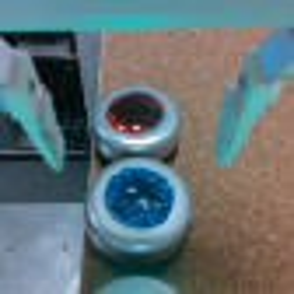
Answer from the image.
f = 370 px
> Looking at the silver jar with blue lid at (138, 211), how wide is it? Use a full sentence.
To grasp the silver jar with blue lid at (138, 211), the gripper must open about 2.5 inches.
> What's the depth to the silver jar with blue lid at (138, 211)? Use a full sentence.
Measured from the camera, the silver jar with blue lid at (138, 211) is 8.5 inches away.
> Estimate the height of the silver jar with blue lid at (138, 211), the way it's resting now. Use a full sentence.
The silver jar with blue lid at (138, 211) stands 1.8 inches high.
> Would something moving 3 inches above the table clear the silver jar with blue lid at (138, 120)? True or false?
True
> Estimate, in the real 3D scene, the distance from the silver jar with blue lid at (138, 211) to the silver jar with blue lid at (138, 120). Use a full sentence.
The Euclidean distance from the silver jar with blue lid at (138, 211) to the silver jar with blue lid at (138, 120) measures 3.0 inches.
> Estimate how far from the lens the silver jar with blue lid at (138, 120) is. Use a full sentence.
The silver jar with blue lid at (138, 120) is at a depth of 10.5 inches.
